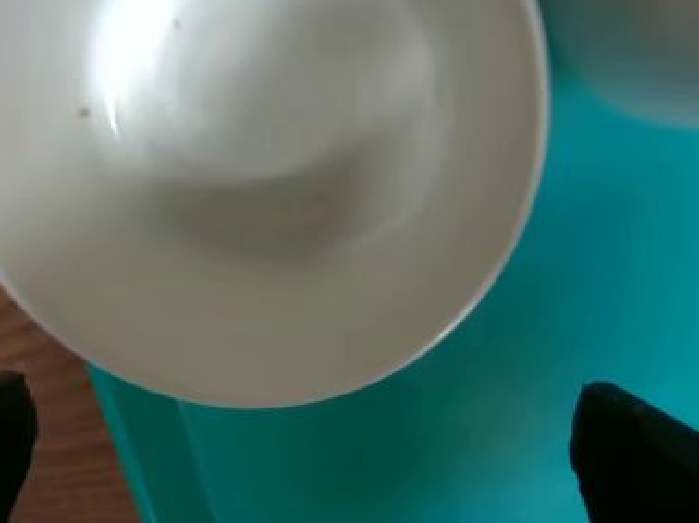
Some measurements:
Is there more horizontal room between the teal tray at pixel (696, 281) and the right edge of the photo than between it and the left edge?

no

Measured horizontally, which side edge of the photo is a shorter distance from the teal tray at pixel (696, 281): left or right?

right

